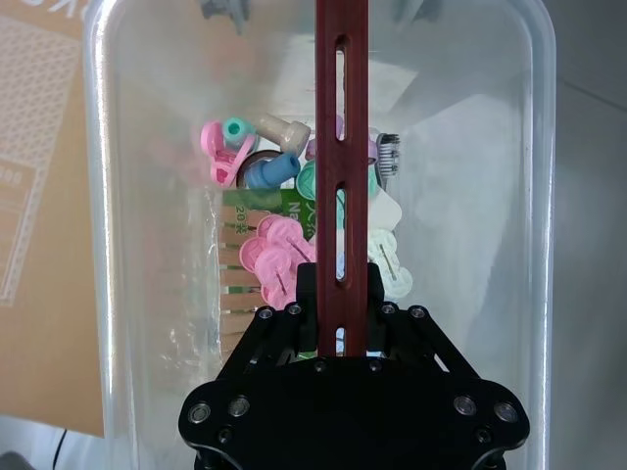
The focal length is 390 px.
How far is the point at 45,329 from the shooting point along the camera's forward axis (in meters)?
0.47

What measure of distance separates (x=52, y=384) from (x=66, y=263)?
0.15 m

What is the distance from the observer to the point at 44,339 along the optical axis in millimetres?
466

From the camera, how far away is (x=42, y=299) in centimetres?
46.2

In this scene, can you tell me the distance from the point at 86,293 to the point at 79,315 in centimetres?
2.9

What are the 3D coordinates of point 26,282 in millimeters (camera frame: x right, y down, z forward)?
(-343, 57, 459)

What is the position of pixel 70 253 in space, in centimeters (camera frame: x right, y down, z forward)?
(-29.1, 2.1, 46.1)

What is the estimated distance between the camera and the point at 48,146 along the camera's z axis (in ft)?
1.48

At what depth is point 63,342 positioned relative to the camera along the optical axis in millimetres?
467

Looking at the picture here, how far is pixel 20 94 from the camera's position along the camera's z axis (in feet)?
1.46

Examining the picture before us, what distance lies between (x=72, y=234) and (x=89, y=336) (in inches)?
4.99

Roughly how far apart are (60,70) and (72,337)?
32.0cm

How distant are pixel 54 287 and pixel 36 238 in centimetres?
6.2

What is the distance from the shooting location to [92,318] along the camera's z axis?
0.47m

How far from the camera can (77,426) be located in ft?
1.56

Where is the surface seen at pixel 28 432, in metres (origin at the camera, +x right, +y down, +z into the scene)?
(-0.447, 0.312, 0.603)

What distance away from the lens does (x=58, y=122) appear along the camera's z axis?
0.45 m

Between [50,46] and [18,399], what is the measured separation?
426mm
